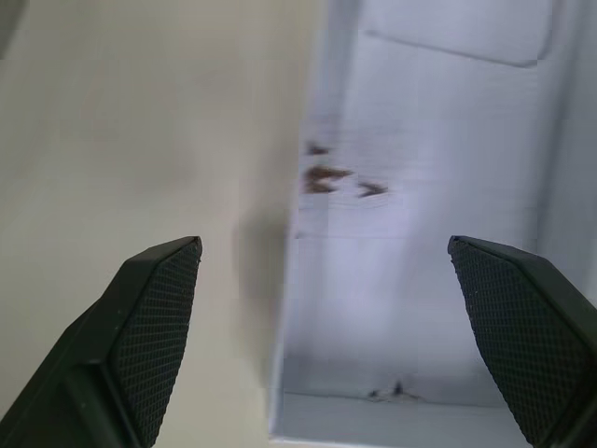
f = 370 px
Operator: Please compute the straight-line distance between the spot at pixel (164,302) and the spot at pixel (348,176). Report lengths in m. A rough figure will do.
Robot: Around 0.09 m
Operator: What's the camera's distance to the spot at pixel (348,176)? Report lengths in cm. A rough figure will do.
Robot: Around 15 cm
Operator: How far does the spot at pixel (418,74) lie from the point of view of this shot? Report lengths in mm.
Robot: Around 152 mm
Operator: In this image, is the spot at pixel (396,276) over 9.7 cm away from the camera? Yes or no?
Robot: Yes
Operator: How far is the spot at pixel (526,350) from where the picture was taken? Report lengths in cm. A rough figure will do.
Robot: Around 7 cm
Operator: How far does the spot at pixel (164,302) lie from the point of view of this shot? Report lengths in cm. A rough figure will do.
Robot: Around 7 cm
